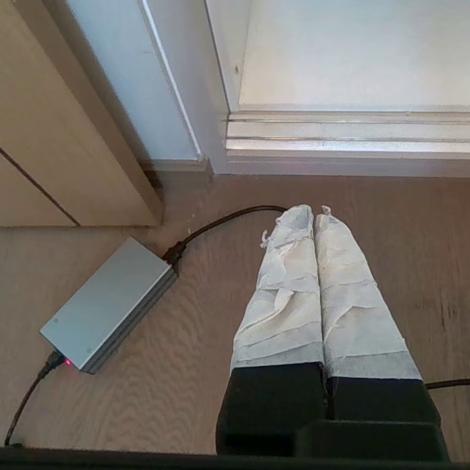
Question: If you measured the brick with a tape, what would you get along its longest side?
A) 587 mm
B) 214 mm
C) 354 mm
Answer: B)

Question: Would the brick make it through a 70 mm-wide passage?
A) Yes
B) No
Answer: B)

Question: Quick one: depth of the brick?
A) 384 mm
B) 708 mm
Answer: B)

